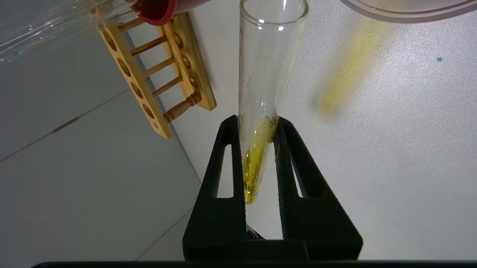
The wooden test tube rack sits 11.5 inches from the camera.
